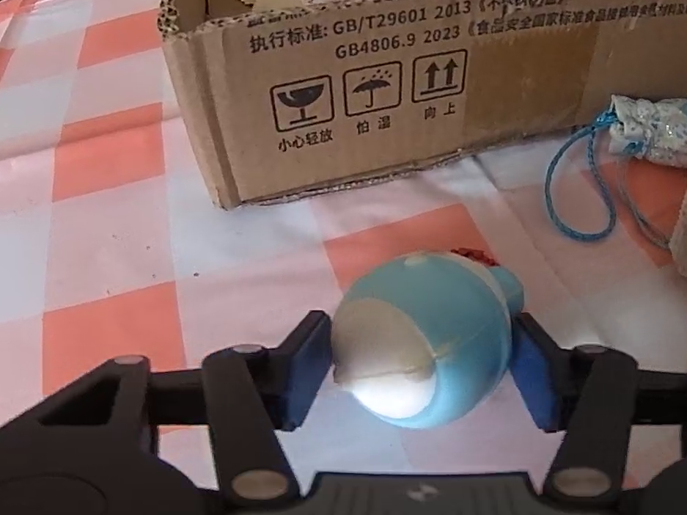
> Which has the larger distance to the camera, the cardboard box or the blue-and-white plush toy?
The cardboard box
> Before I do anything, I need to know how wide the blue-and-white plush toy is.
4.3 centimetres
